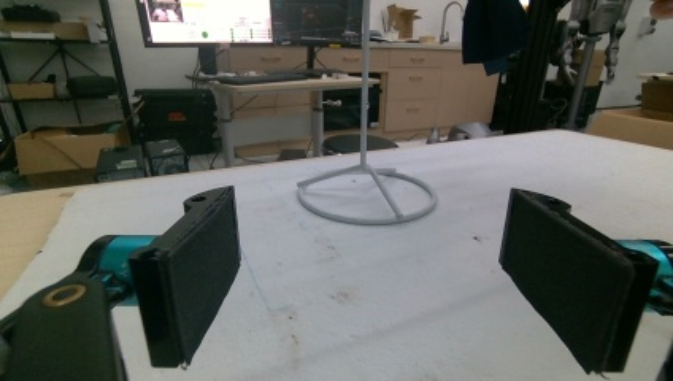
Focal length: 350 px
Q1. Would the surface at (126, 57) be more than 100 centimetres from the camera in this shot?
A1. Yes.

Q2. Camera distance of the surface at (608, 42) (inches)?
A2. Approximately 113.3 inches.

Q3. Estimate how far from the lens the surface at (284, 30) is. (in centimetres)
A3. Approximately 183.4 centimetres.

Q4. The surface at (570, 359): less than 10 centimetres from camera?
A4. No.

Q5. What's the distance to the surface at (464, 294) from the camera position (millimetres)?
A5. Approximately 212 millimetres.

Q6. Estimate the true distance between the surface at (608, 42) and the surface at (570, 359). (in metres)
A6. Approximately 3.722 metres.

